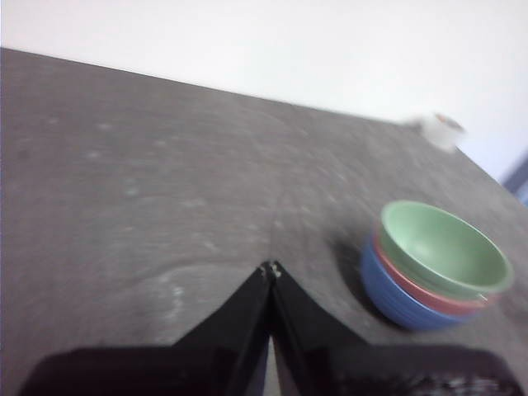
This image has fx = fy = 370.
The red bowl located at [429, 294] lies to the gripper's right.
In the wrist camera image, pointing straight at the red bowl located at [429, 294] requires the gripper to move down.
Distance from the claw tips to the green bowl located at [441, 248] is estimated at 439 mm.
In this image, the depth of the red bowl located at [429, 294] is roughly 389 mm.
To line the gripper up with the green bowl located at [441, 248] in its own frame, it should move 230 mm right and 168 mm down.
